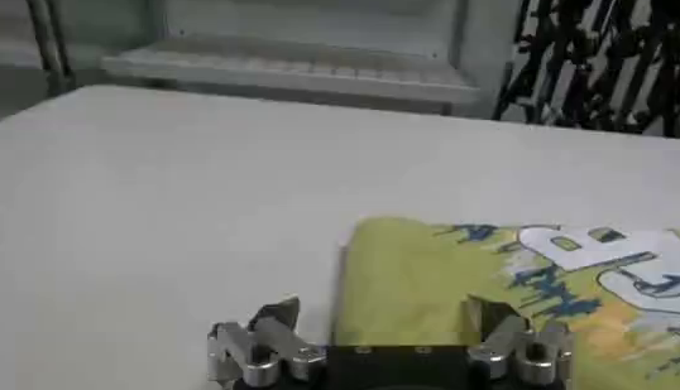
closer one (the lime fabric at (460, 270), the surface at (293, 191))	lime fabric at (460, 270)
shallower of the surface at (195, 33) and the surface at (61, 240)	surface at (61, 240)
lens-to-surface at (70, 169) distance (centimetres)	35.5
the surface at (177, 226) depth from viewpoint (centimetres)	29.0
